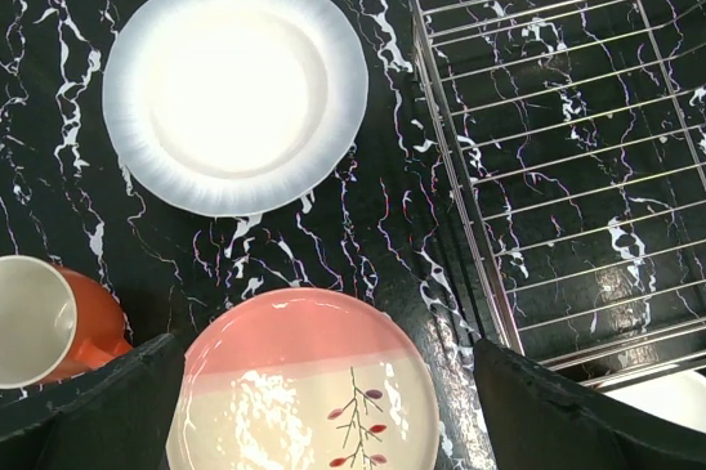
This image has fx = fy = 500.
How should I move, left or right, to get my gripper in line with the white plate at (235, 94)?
To center on the white plate at (235, 94), the arm must translate left.
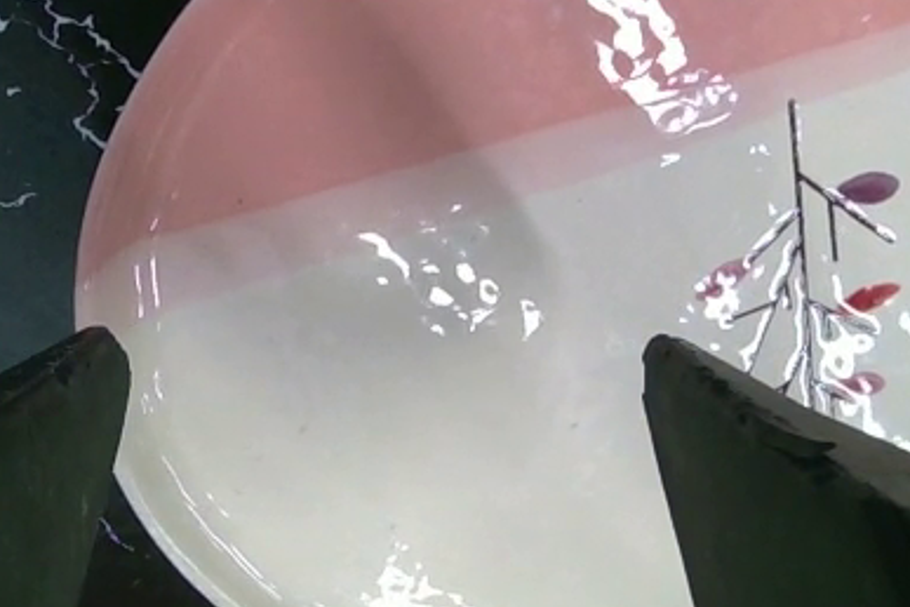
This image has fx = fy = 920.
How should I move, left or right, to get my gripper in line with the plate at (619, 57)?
To center on the plate at (619, 57), the arm must translate right.
